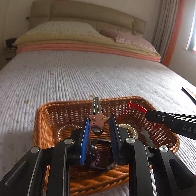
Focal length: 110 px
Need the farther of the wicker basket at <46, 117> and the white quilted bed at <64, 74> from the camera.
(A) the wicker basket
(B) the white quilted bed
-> B
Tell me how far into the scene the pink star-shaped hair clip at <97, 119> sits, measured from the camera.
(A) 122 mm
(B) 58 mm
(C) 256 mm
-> A
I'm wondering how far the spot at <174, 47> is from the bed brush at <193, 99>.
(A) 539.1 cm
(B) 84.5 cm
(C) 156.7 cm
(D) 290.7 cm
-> C
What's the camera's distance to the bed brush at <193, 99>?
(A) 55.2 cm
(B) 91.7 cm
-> A
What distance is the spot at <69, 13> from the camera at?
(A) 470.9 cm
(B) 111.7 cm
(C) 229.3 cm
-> B
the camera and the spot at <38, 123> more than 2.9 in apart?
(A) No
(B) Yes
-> B
